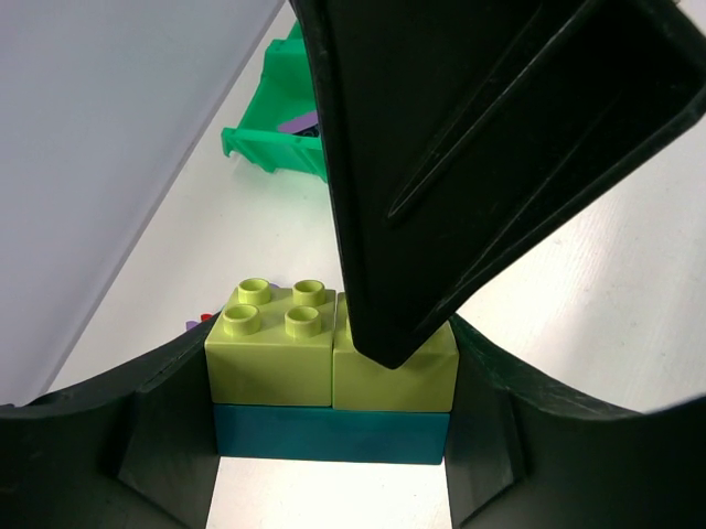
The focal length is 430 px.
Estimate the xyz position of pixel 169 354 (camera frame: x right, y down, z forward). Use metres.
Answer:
(-0.043, 0.020, 0.103)

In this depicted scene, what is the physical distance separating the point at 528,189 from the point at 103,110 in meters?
0.584

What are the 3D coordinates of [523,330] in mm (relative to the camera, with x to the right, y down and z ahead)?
(141, 47, 347)

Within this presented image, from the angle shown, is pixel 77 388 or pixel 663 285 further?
pixel 663 285

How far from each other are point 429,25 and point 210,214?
507 mm

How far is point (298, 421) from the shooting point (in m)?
0.110

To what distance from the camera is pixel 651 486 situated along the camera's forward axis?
42mm

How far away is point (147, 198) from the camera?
60.1 cm

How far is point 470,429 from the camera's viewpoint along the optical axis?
0.096 m

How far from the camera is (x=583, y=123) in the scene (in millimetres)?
72

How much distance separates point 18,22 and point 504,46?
557 millimetres

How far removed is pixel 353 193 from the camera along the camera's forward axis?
0.079 m

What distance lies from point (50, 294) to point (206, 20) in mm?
423

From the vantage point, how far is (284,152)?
45.5 cm

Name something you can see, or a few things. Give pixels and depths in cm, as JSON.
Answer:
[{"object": "green tray", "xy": [259, 137], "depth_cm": 43.6}]

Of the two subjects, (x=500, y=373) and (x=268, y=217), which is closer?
(x=500, y=373)

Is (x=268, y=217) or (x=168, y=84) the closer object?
(x=268, y=217)

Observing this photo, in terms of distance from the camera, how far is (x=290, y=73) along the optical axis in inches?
19.50
